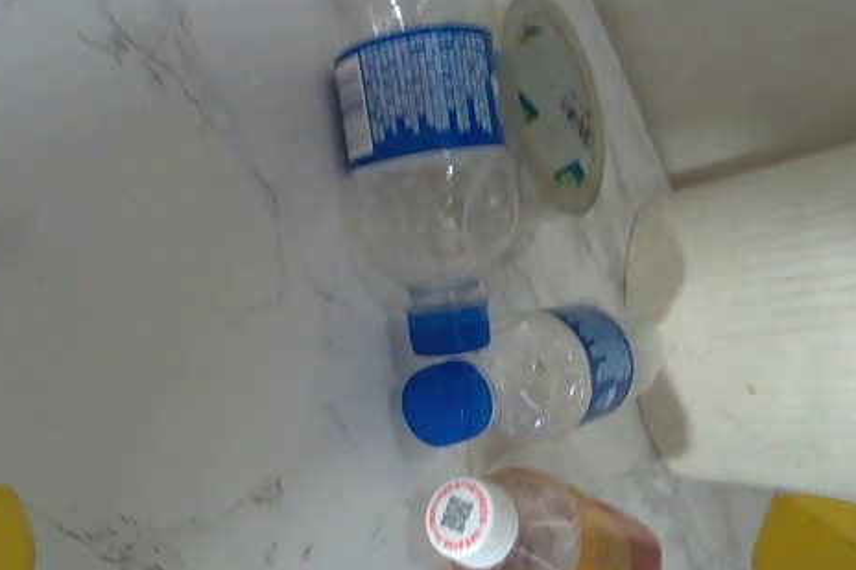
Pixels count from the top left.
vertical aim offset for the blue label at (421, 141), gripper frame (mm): up by 2
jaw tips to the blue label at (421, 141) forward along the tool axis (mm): 165
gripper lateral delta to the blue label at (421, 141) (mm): right by 8
